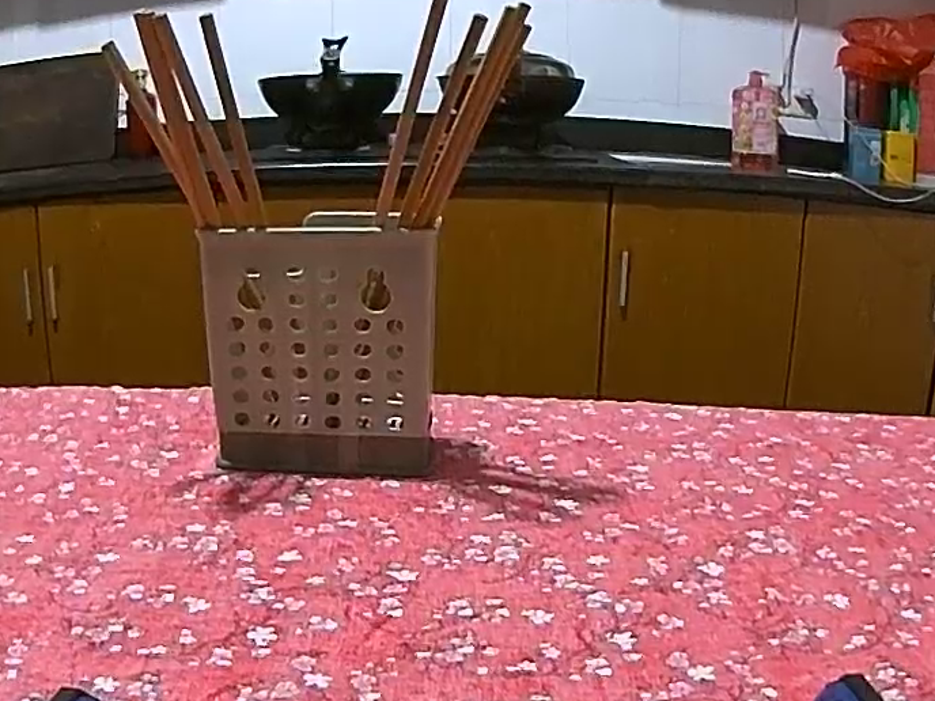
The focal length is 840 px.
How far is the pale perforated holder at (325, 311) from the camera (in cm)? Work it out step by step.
Real size ≈ 13.0 cm
Edges: (207, 343), (431, 343)
Size in pixels = 431 - 207 = 224 px
Depth = focal length · real size / size in pixels = 840 · 13.0 / 224 = 48.8 cm
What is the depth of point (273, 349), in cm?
47.1
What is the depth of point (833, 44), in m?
1.975
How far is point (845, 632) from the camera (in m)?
0.336
